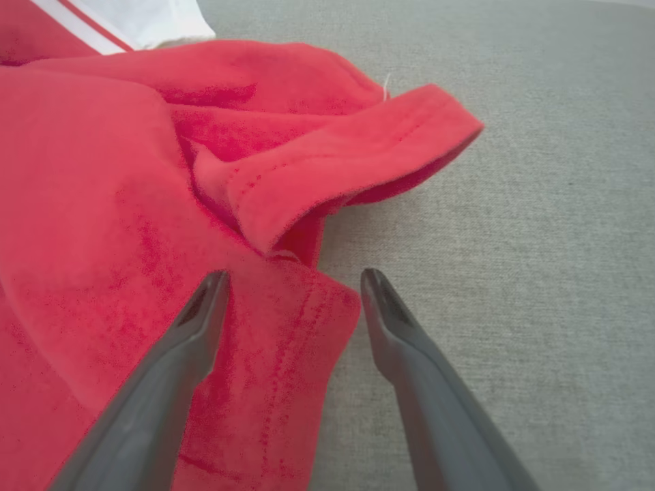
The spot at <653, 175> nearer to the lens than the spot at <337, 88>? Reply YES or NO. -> NO
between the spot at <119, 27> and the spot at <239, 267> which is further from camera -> the spot at <119, 27>
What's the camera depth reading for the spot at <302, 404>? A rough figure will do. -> 0.10 m
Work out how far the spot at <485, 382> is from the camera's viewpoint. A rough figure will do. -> 0.12 m
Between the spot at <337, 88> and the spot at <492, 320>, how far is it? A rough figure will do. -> 0.11 m
